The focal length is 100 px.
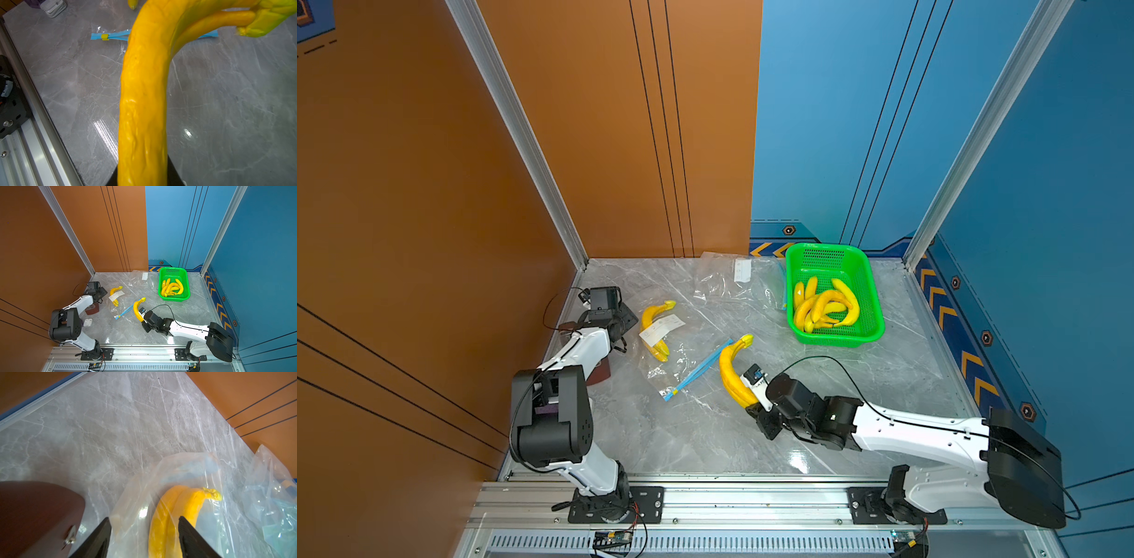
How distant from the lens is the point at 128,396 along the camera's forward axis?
0.703ft

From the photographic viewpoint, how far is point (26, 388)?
5.89 inches

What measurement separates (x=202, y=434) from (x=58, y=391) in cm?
30.8

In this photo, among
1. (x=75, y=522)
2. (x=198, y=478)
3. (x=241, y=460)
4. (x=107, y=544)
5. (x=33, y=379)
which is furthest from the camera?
(x=241, y=460)

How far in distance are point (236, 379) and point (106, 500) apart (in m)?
0.390

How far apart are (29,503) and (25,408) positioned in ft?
0.495

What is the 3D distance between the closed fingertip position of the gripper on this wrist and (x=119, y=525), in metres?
0.091

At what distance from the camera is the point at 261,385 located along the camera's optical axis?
0.785ft

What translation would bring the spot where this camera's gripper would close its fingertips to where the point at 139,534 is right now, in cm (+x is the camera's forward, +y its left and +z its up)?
(7.6, 0.9, -6.0)

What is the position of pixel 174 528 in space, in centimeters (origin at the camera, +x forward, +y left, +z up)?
(13.8, -3.8, -8.1)

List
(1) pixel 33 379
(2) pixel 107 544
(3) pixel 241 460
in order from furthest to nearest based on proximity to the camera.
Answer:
1. (3) pixel 241 460
2. (1) pixel 33 379
3. (2) pixel 107 544

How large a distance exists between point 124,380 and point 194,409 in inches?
7.19

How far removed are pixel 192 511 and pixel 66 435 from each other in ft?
0.711

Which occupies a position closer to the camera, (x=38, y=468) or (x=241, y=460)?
(x=38, y=468)

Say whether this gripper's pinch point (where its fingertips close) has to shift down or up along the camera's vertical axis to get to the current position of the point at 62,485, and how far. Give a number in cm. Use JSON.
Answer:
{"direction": "up", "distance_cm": 2.0}

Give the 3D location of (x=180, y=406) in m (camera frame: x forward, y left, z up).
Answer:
(0.257, -0.087, 0.132)

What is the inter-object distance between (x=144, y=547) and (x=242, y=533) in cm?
24.4

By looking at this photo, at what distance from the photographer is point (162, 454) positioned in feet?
0.703

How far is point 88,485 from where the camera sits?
16.1 cm

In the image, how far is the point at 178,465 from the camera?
8.73 inches

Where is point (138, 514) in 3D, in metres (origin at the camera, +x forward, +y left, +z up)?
(0.177, 0.012, -0.081)

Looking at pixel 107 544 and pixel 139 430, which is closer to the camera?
pixel 107 544

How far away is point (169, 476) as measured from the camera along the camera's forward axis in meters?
0.210

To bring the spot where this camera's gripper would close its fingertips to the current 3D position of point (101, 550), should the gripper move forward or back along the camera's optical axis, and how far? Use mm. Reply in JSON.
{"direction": "back", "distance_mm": 18}

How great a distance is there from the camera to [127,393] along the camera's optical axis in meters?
0.215

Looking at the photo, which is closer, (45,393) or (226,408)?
(45,393)

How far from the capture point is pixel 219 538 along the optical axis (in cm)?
22.0
